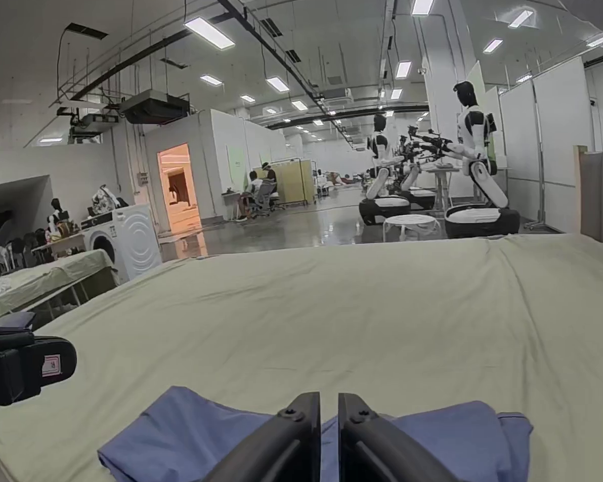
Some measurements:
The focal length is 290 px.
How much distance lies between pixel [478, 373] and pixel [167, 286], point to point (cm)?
Approx. 97.6 cm
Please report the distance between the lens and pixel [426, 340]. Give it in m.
Approx. 0.414 m
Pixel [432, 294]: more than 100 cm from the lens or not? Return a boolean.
False
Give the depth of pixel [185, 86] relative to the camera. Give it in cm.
Approx. 769.7 cm
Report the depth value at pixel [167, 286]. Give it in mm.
Approx. 963 mm
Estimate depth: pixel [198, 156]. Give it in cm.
Approx. 739.4 cm
